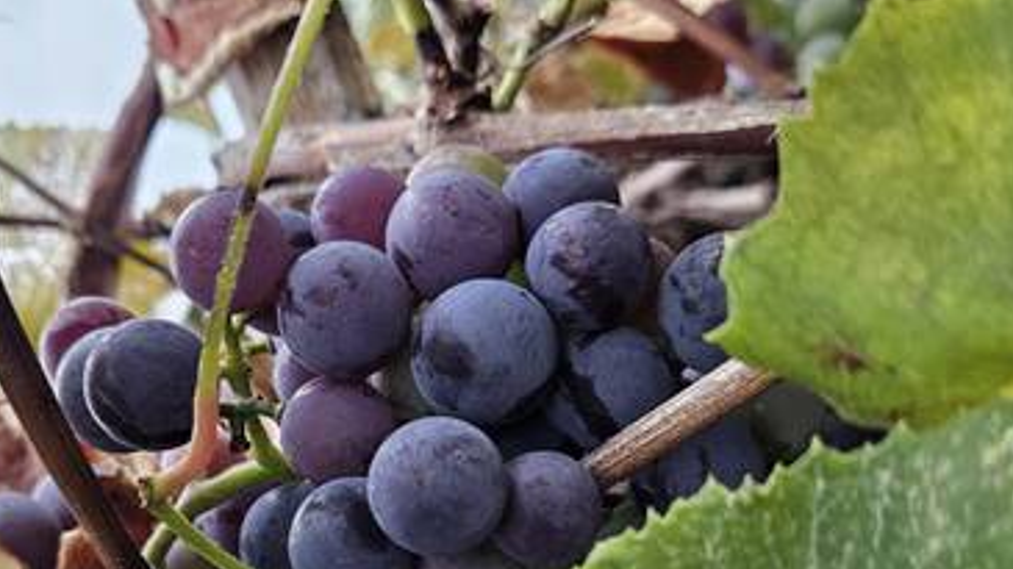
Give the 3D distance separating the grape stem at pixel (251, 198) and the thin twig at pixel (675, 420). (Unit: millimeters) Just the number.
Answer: 52
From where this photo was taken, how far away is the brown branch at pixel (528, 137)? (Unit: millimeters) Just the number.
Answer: 322
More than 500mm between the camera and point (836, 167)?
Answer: no
